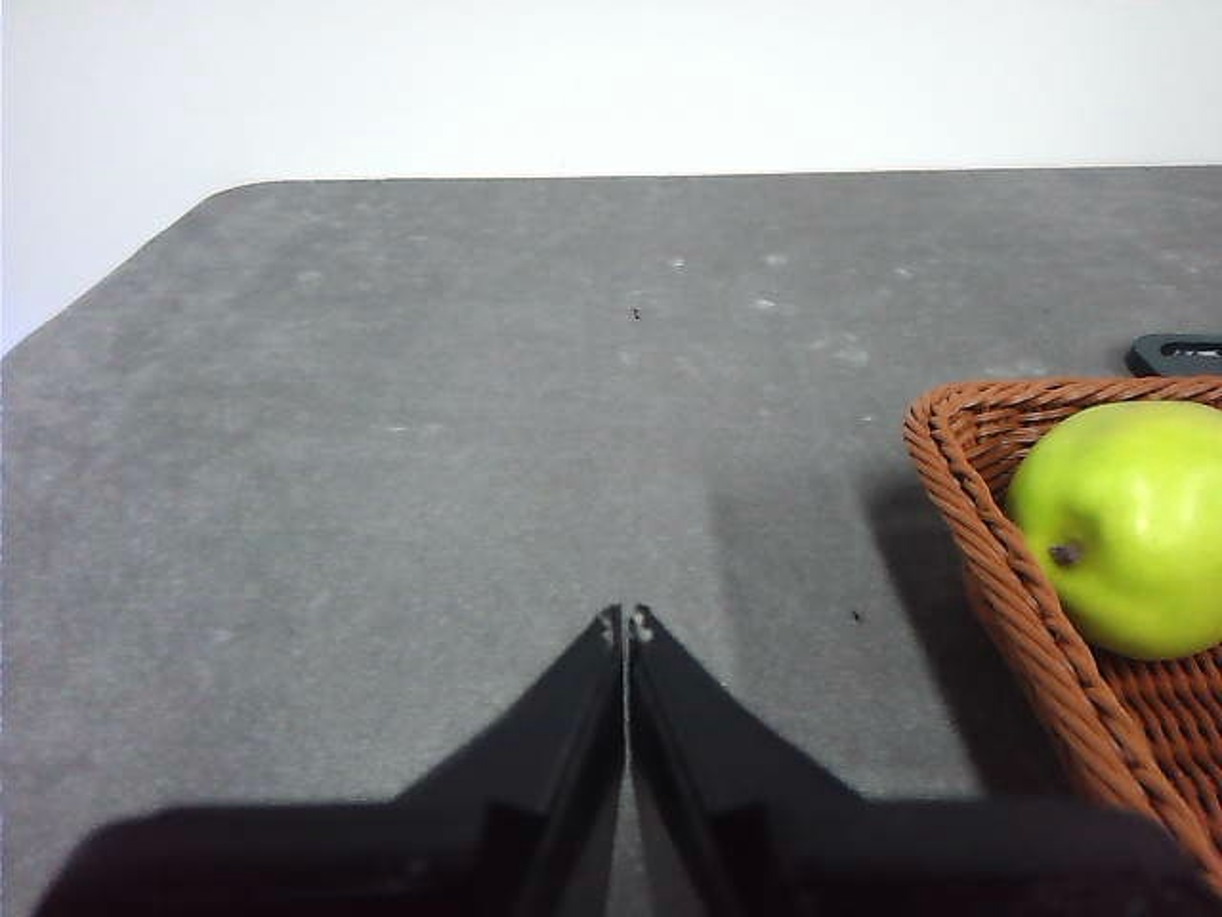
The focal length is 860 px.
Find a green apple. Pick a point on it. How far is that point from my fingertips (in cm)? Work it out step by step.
Where the fingertips would meet: pixel (632, 668), depth ≈ 12.3 cm
Green apple: pixel (1114, 497), depth ≈ 23.1 cm
Ahead = object depth − fingertip depth = 23.1 − 12.3 = 10.8 cm
Right of the fingertips ≈ 12.8 cm
Down from the fingertips ≈ -2.0 cm
Total distance = √(ahead² + right² + down²) = √(10.8² + 12.8² + (-2.0)²) = 16.9 cm
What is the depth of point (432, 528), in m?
0.345
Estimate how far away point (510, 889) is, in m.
0.061
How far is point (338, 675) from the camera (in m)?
0.282
